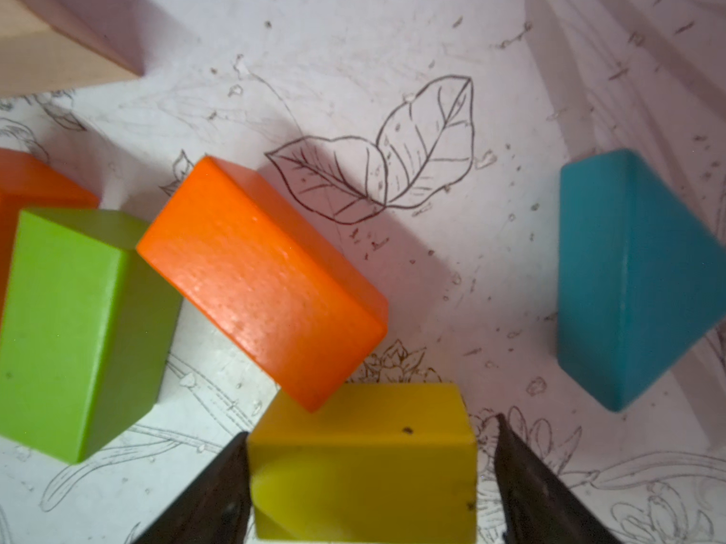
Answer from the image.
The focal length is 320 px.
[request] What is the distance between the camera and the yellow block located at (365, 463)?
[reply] 8.3 cm
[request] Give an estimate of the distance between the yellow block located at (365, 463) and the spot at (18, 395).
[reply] 9.6 cm
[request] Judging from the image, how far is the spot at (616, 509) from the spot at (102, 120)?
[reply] 21.4 cm
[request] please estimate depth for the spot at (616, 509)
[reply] 11.0 cm
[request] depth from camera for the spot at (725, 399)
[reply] 10.1 cm
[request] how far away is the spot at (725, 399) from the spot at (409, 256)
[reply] 11.2 cm
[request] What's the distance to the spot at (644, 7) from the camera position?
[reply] 8.8 cm
